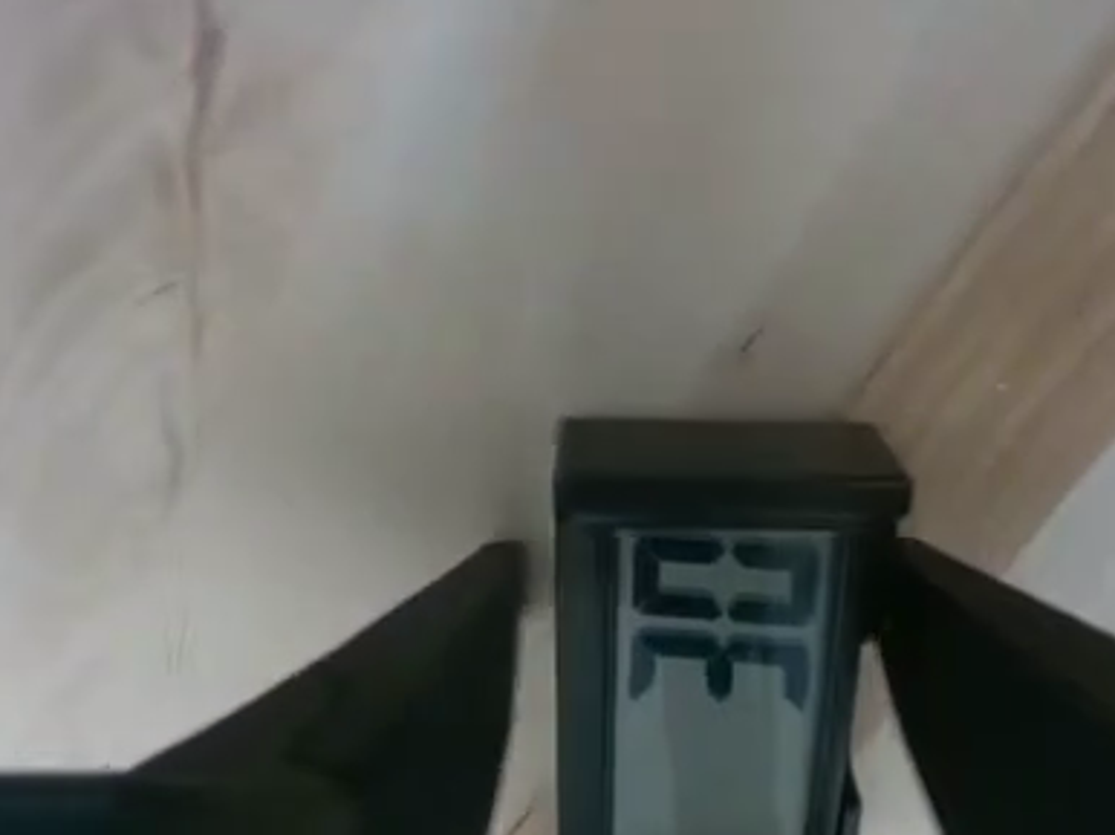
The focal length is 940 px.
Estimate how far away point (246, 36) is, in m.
0.09
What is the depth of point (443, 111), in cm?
9.1
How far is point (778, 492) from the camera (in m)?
0.09
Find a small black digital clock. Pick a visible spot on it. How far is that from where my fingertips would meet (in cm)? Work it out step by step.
Where the fingertips would meet: at (712, 584), depth ≈ 11.0 cm
Small black digital clock: at (723, 515), depth ≈ 8.7 cm
Ahead = object depth - fingertip depth = 8.7 - 11.0 = -2.3 cm
Right of the fingertips ≈ -0.1 cm
Down from the fingertips ≈ -1.0 cm
Distance = √(ahead² + right² + down²) = √((-2.3)² + (-0.1)² + (-1.0)²) = 2.5 cm
